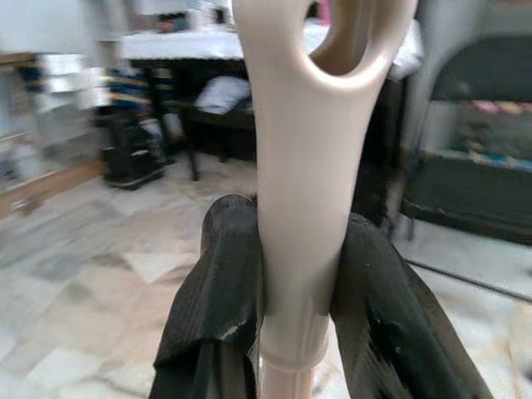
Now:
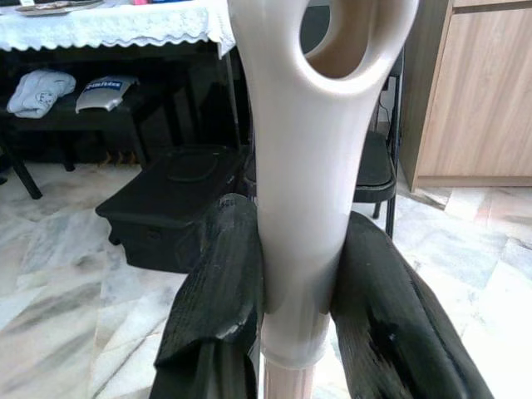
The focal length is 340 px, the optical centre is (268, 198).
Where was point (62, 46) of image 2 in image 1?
hidden
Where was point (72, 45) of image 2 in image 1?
hidden
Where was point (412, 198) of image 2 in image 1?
out of view
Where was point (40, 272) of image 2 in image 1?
[190, 240]
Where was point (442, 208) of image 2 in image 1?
out of view
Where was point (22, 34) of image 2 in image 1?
[226, 46]
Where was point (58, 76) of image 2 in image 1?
[239, 81]
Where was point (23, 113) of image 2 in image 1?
[211, 109]
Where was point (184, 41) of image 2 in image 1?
hidden
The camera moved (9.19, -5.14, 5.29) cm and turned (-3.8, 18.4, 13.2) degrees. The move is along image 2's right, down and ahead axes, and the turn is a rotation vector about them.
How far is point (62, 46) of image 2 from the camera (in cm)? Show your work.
Match in image 1: hidden, so can't triangulate
Depth ≈ 114.5 cm
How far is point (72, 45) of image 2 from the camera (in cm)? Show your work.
Match in image 1: hidden, so can't triangulate
Depth ≈ 113.9 cm
